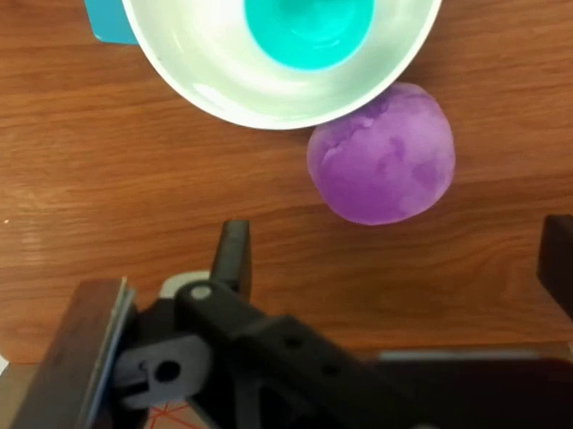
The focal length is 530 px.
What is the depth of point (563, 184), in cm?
27.1
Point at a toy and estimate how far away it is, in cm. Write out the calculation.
Position in the image: (382, 165)
Edge pixels: (321, 196), (449, 126)
Size in pixels = √((449 - 321)² + (196 - 126)²) = 146 px
Physical size ≈ 6.3 cm
Depth = focal length · physical size / size in pixels = 530 · 6.3 / 146 = 22.9 cm
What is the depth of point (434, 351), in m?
0.309
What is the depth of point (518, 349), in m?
0.302
